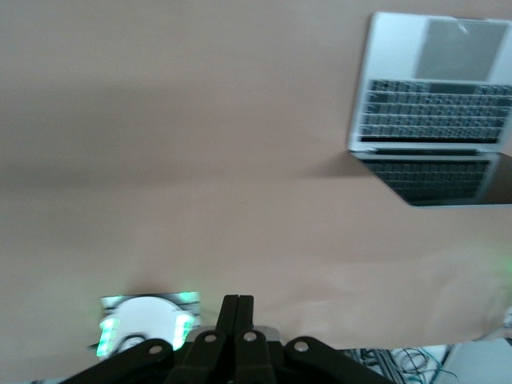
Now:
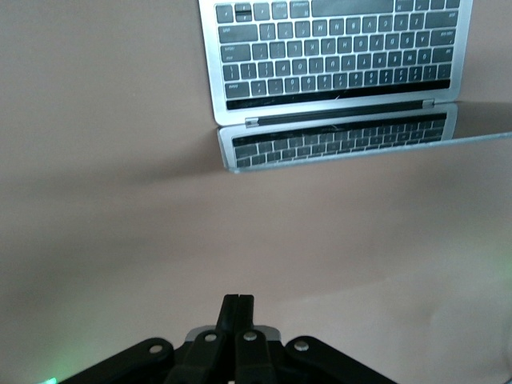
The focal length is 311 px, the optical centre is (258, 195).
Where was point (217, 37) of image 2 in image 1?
[364, 97]
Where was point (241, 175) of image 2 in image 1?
[352, 181]
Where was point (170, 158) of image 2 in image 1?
[314, 165]
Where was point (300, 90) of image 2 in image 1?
[406, 135]
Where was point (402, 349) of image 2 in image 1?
[418, 306]
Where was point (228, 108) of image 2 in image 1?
[359, 140]
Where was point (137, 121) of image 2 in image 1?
[301, 141]
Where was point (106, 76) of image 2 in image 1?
[292, 112]
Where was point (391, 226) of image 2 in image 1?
[434, 225]
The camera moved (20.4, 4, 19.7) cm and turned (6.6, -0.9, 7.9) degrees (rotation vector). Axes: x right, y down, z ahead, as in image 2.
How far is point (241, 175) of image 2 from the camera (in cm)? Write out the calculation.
In image 1: (352, 181)
Lens distortion: small
Without the rotation = (352, 181) rotated by (-6.6, 0.9, -7.9) degrees = (357, 204)
Disparity in x = 357 - 241 = 116 px
Pixels from centre = 357 - 258 = 99 px
Depth = (focal length * move right - pixels from centre * move ahead) / disparity = (311 * 20.4 - 99 * 19.7) / 116 = (6344.4 - 1950.3) / 116 = 4394.1 / 116 = 37.9 cm
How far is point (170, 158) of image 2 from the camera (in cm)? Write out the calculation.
In image 1: (314, 165)
Lens distortion: small
Without the rotation = (314, 165) rotated by (-6.6, 0.9, -7.9) degrees = (317, 193)
Disparity in x = 317 - 170 = 147 px
Pixels from centre = 317 - 258 = 59 px
Depth = (focal length * move right - pixels from centre * move ahead) / disparity = (311 * 20.4 - 59 * 19.7) / 147 = (6344.4 - 1162.3) / 147 = 5182.1 / 147 = 35.3 cm
